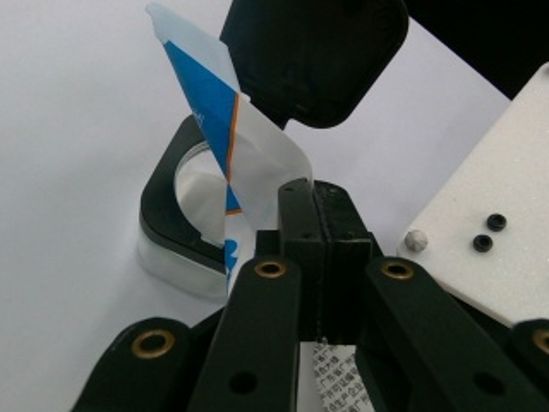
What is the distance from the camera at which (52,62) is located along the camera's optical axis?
0.854 feet

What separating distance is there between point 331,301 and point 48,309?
0.183m

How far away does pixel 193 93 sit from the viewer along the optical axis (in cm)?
11.0

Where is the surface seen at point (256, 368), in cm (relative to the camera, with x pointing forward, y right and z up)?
(5.1, -0.2, -2.2)

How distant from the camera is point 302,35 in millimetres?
162

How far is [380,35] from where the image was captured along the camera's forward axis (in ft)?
0.510

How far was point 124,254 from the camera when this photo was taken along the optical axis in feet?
0.744

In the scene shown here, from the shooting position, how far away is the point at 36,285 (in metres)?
0.204

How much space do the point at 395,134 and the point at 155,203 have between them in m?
0.260

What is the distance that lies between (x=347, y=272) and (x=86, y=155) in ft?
0.712

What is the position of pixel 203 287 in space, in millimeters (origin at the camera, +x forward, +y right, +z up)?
(225, -43, -49)

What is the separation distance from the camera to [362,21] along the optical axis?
0.503 ft

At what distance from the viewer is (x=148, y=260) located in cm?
21.5

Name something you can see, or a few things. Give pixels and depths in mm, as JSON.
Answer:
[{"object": "packet", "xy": [247, 172], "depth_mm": 125}, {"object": "black open case", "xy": [184, 213], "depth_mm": 165}]

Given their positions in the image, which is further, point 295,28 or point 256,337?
point 295,28

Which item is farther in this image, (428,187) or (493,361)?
(428,187)

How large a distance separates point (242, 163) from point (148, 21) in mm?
245

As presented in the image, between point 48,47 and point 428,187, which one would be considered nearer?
point 48,47
